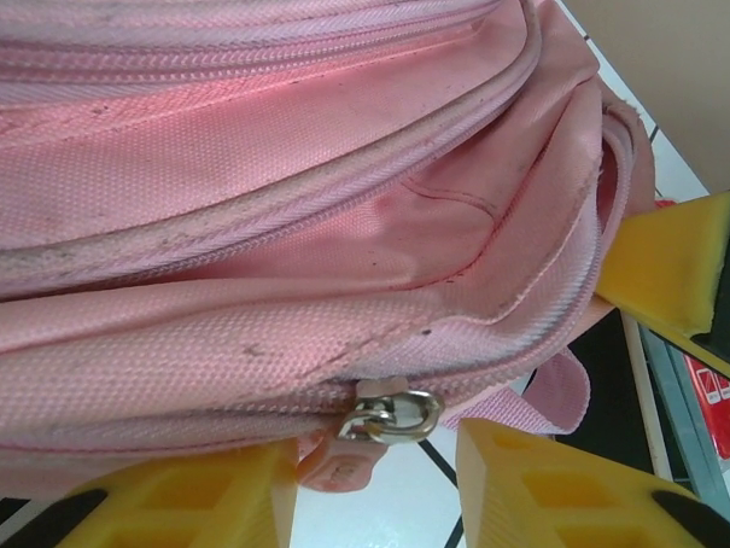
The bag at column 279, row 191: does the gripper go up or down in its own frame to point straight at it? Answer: Up
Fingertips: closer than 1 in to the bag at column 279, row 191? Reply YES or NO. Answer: NO
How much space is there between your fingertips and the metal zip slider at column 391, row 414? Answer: Approximately 3 cm
